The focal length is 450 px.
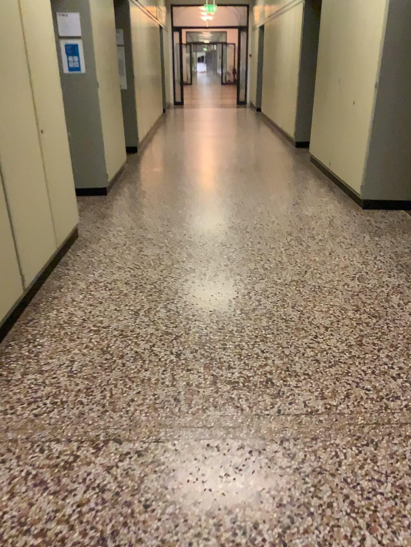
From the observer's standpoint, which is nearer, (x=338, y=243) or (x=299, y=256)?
(x=299, y=256)

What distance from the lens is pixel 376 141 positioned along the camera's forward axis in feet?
13.8

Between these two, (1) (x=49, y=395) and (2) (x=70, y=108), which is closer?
(1) (x=49, y=395)

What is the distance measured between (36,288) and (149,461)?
5.24 ft

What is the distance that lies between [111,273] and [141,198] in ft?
5.79

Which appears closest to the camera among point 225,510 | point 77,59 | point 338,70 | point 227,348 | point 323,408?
point 225,510

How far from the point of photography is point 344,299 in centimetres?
281

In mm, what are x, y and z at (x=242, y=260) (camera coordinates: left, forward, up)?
(-275, 3348, 51)

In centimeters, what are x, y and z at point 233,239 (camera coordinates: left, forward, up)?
(-24, 373, 23)

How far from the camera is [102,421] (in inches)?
73.5

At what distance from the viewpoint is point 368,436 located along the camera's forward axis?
1789mm

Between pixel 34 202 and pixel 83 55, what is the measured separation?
2.47 metres

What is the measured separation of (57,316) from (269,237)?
187cm

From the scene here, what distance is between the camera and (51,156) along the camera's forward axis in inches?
121

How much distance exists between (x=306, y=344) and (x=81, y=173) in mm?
3372

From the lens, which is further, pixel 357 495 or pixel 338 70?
pixel 338 70

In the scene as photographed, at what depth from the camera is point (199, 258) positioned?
11.1ft

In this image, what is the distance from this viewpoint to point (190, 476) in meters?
1.62

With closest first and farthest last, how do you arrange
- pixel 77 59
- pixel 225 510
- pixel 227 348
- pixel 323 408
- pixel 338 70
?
1. pixel 225 510
2. pixel 323 408
3. pixel 227 348
4. pixel 77 59
5. pixel 338 70

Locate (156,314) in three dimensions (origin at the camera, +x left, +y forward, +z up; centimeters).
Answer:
(28, 266, -27)

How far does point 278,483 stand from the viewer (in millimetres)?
1602

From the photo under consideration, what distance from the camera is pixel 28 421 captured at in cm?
187

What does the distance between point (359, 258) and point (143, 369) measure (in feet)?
6.39
